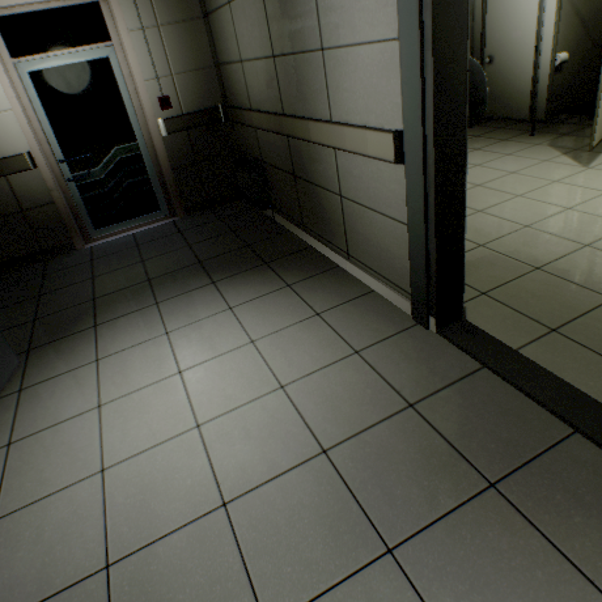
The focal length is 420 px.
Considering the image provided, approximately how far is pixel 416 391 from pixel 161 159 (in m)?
4.03

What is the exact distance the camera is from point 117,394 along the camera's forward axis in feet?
8.53

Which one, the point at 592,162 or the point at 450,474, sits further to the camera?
the point at 592,162

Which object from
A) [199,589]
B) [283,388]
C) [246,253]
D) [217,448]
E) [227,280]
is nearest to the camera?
[199,589]

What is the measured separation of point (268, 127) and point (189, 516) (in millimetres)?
3114

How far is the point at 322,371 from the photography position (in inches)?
98.1

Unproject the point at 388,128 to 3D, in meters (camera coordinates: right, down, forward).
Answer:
(0.48, -0.96, 2.27)

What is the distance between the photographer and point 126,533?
1.85 metres

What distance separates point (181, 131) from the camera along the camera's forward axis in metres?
4.73

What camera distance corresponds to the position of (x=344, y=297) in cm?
309

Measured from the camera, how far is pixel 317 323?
2881 millimetres

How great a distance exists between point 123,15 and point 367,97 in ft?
10.8

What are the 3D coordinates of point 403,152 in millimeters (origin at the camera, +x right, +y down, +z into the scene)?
(546, -802, 2206)

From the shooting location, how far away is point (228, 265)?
3.86 metres

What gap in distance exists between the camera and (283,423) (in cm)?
222

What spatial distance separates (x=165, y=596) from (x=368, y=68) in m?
2.59

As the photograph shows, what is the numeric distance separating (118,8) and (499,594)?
17.4 feet

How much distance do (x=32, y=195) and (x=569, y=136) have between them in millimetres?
6544

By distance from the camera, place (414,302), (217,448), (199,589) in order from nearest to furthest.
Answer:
(199,589) < (217,448) < (414,302)

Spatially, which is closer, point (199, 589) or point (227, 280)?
point (199, 589)

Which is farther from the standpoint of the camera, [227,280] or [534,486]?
[227,280]

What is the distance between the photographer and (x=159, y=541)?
71.0 inches

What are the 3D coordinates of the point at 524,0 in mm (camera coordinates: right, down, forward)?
(2759, -3734, 5006)
